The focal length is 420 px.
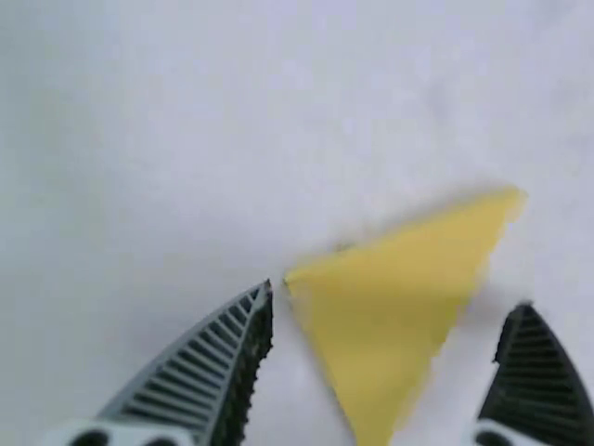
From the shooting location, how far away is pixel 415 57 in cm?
11.2

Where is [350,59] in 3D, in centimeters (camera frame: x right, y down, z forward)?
(1.5, -4.5, 11.5)

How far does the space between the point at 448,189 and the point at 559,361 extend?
5.0cm

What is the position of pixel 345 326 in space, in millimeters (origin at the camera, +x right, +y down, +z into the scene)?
(15, 31, 126)

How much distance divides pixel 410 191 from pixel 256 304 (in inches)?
2.13

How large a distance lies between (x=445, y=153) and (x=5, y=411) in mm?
192

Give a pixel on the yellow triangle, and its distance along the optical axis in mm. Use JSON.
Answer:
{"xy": [399, 293], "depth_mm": 121}

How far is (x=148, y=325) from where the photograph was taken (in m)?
0.146

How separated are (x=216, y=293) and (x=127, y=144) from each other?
5.5cm

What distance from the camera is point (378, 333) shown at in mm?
125

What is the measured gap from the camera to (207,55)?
0.121m

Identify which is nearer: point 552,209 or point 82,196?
point 552,209

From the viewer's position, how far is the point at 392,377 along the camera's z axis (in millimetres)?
129

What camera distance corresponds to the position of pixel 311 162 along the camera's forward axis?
123 mm

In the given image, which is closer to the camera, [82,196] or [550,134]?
[550,134]

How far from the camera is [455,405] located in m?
0.134

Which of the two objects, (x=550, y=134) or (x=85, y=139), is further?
(x=85, y=139)

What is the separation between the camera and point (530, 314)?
4.22 inches
